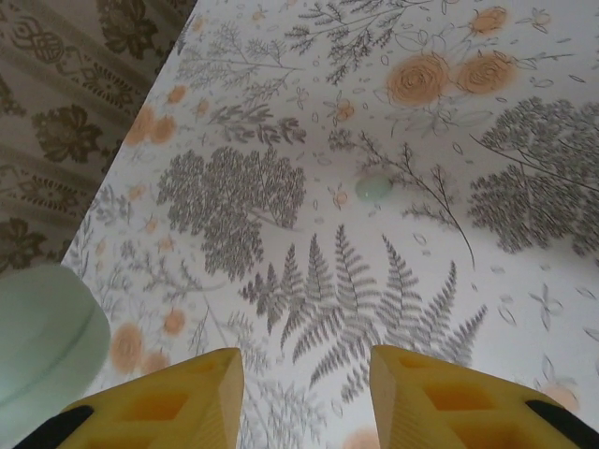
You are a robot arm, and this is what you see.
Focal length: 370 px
Prompt: Which horizontal and vertical shift centers the end effector on the case at (x=42, y=341) (m)?
Response: 0.061m to the left, 0.012m up

Prompt: How far does the case at (x=42, y=341) lie from the point of view of this shot (m)?
Response: approx. 0.083m

